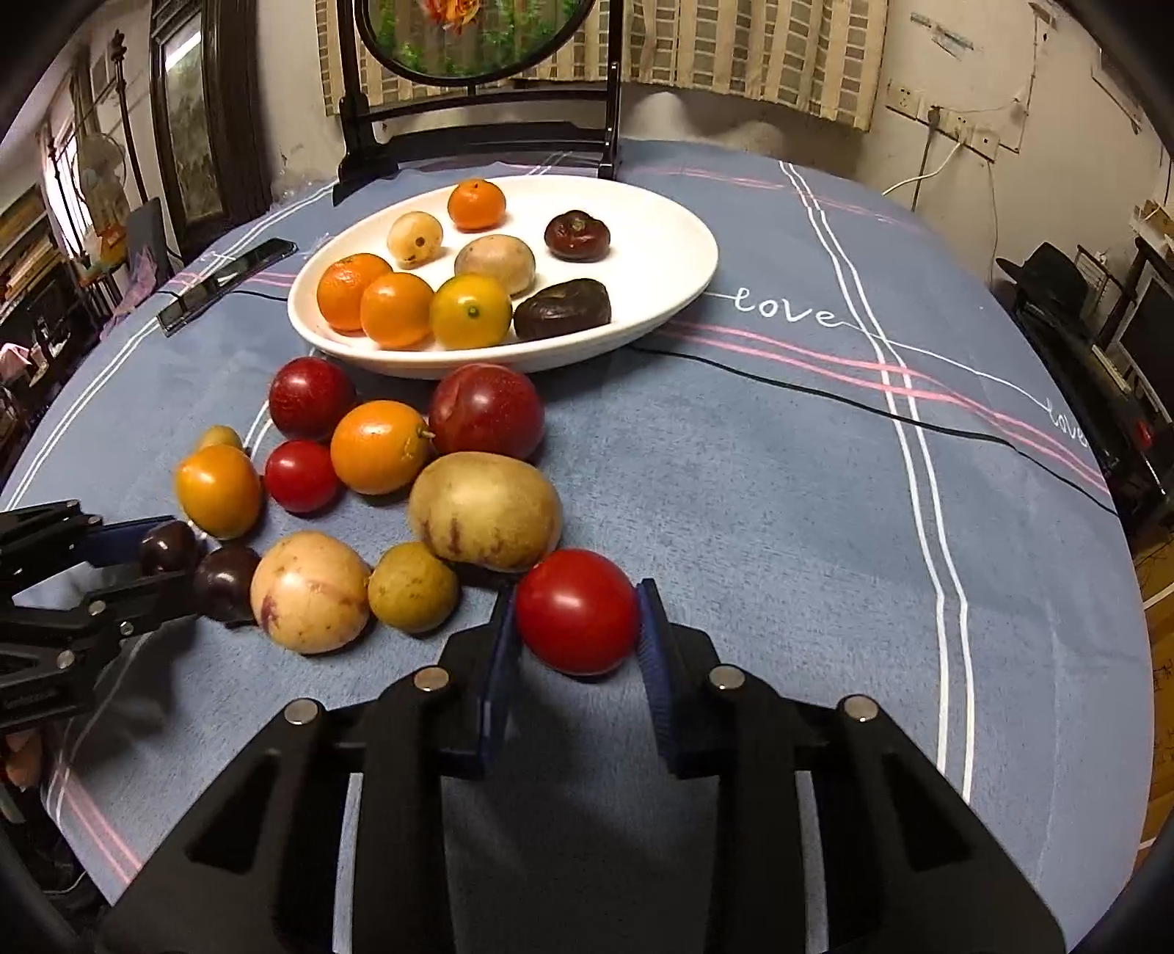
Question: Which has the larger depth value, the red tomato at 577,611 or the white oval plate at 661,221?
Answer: The white oval plate

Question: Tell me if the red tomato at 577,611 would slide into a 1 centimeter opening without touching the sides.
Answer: No

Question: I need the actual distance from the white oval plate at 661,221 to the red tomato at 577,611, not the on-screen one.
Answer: 10.6 inches

